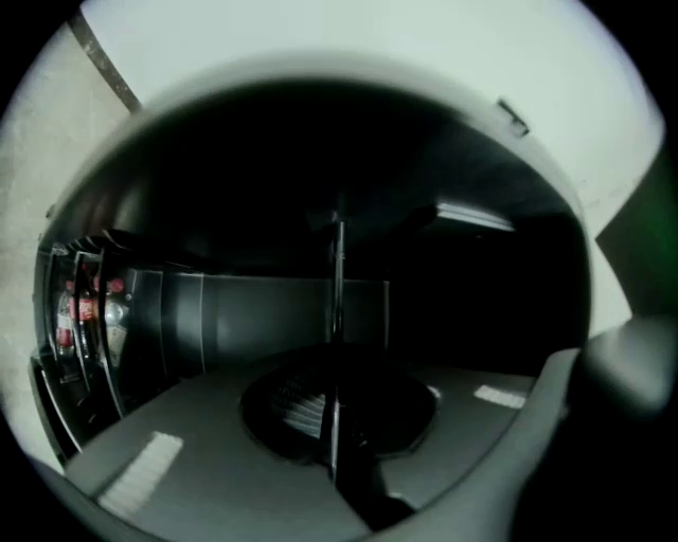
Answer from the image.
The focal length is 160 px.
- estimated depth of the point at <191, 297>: 11.9 inches
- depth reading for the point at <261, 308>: 12.2 inches
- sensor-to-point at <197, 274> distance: 11.9 inches
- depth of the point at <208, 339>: 11.6 inches
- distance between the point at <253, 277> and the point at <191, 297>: 7.2 inches
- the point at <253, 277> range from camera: 12.3 inches
